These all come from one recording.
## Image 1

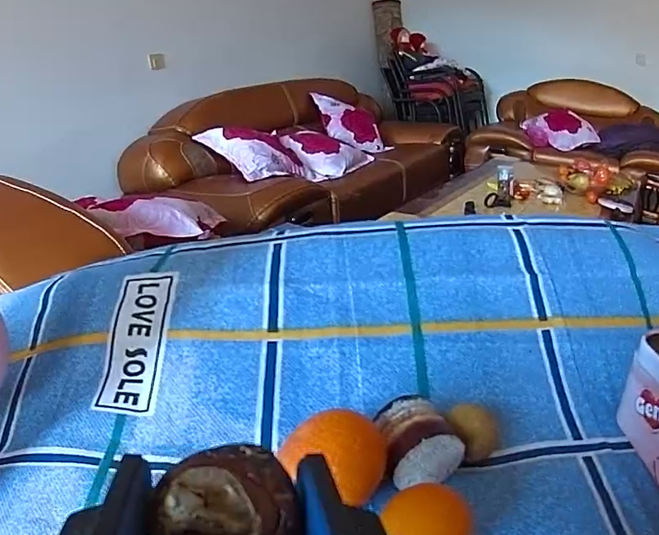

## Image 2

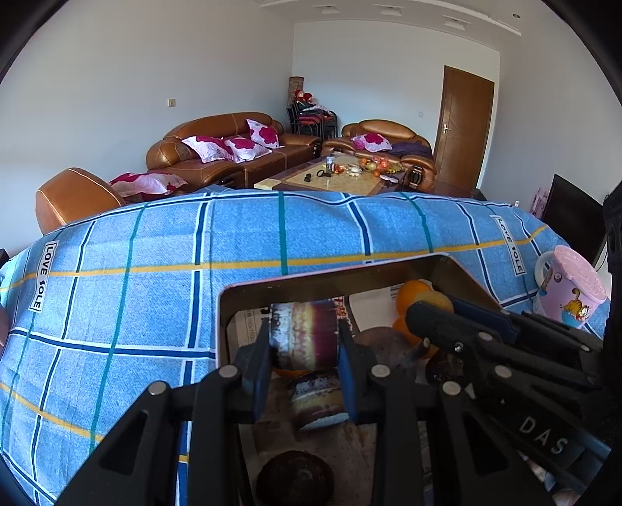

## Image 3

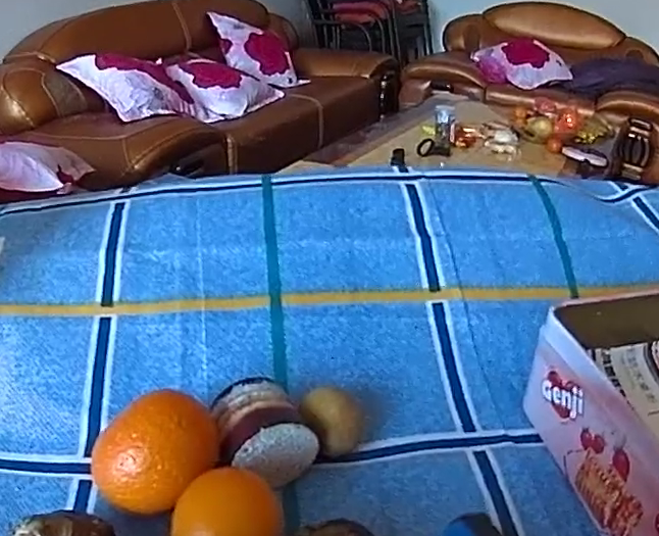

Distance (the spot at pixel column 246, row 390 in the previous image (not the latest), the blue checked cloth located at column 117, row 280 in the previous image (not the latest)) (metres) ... 0.19
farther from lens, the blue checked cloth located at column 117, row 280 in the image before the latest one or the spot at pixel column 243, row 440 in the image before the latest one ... blue checked cloth located at column 117, row 280 in the image before the latest one
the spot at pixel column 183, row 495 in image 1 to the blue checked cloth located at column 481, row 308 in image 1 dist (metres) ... 0.22
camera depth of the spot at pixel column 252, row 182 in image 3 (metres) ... 0.34
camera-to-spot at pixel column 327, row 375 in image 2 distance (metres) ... 0.12
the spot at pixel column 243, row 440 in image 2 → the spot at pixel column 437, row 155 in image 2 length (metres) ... 4.31
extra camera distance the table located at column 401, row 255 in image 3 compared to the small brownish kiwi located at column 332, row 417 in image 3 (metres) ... 0.08
